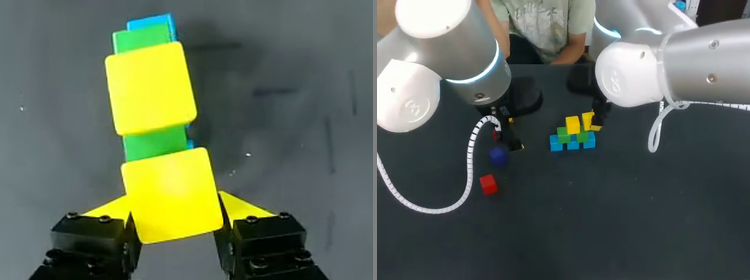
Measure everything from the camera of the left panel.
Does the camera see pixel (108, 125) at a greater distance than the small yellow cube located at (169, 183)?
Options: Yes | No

Yes

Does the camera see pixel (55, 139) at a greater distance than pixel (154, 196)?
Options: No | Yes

Yes

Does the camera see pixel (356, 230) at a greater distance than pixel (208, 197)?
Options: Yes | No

Yes

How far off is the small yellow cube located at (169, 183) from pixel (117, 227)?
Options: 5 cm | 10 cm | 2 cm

2 cm

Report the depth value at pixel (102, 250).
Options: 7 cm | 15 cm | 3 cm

7 cm

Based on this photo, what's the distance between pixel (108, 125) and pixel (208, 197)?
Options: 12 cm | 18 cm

12 cm

